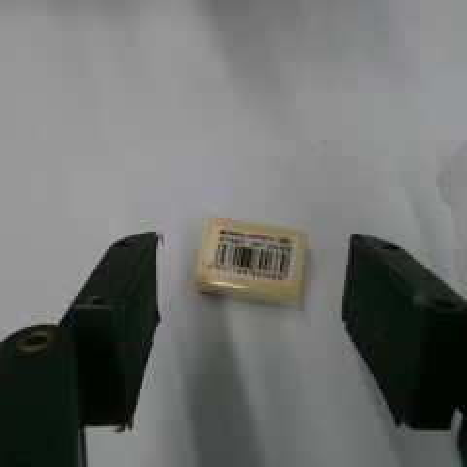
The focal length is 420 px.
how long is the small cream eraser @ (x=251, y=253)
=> 3.2 cm.
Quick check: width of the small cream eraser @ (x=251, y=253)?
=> 2.3 cm.
